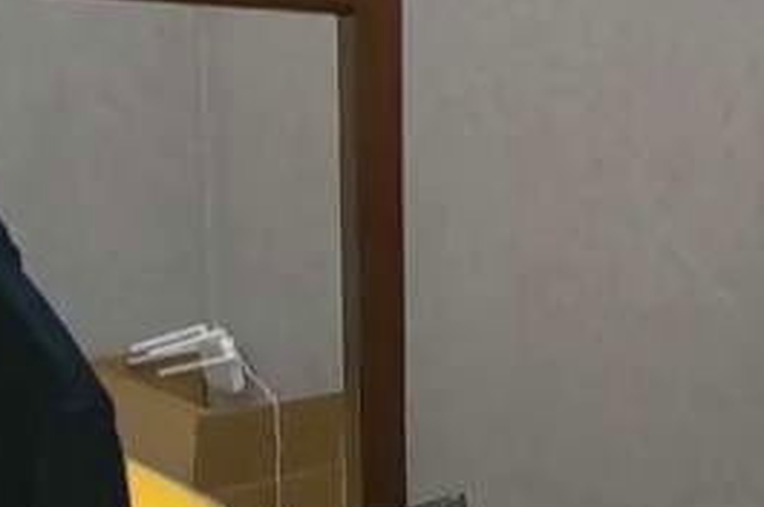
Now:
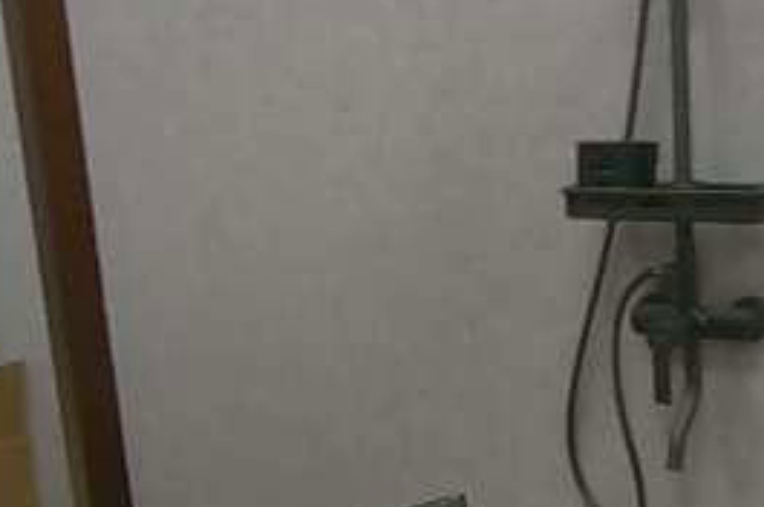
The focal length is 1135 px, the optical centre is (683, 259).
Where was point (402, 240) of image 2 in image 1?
[722, 328]
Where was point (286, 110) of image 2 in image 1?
[618, 176]
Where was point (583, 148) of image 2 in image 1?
out of view
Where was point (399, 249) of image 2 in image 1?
[717, 336]
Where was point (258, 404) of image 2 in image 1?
[554, 476]
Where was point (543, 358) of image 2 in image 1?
out of view
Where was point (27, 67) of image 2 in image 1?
[357, 142]
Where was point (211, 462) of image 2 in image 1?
out of view
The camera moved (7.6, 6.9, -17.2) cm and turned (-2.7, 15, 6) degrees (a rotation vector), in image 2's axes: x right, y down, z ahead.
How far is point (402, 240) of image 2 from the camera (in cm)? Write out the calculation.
In image 1: (722, 328)
Lens distortion: small
Corrected for the turn = (722, 328) rotated by (2.7, -15, -6) degrees = (425, 287)
Parallax in y = 287 - 240 = 47 px
Pixels from centre = 287 - 259 = 28 px
Depth = (focal length * move down - pixels from centre * move ahead) / parallax = (1135 * 6.9 - 28 * (-17.2)) / 47 = (7831.5 - (-481.6)) / 47 = 8313.1 / 47 = 176.9 cm
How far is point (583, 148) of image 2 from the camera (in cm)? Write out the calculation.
In image 1: out of view, so can't triangulate
Depth by eye ≈ 144.8 cm
